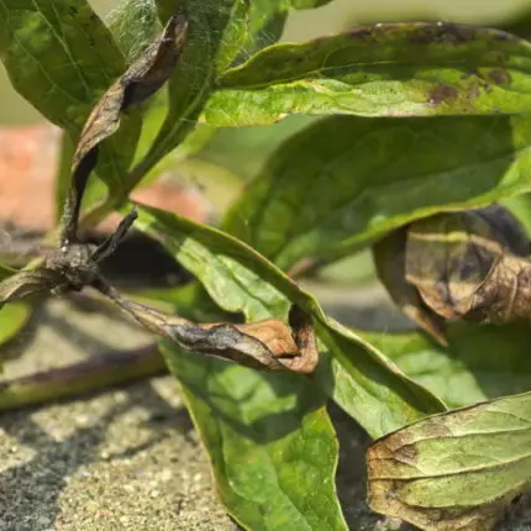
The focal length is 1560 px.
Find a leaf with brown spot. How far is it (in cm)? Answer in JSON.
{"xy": [392, 78], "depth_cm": 27.4}
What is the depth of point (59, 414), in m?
0.311
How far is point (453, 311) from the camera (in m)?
0.281
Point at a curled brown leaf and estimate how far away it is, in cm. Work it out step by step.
Position in the image: (116, 105)
Edge pixels: (62, 243), (183, 11)
Size in pixels = sqrt((183 - 62)^2 + (243 - 11)^2) = 262 px
Real size: about 4.4 cm
Distance from the camera = focal length * real size / size in pixels = 1560 * 4.4 / 262 = 26.2 cm
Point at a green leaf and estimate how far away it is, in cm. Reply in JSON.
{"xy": [416, 171], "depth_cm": 29.8}
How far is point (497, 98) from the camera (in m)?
0.272
